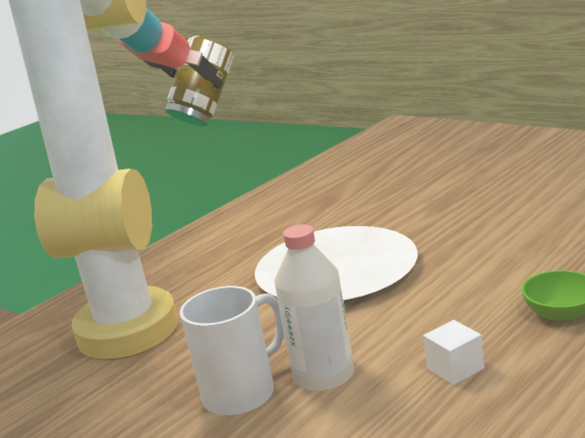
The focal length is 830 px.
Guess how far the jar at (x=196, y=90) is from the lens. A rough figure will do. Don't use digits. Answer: one thousand four hundred three millimetres
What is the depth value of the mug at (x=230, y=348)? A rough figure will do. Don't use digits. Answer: eight hundred five millimetres
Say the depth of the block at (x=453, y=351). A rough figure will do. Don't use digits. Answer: eight hundred five millimetres
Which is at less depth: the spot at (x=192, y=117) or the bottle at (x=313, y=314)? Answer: the bottle at (x=313, y=314)
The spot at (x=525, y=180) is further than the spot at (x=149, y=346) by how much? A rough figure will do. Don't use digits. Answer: two hundred eighty-seven millimetres
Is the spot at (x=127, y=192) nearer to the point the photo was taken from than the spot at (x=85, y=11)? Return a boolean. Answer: true
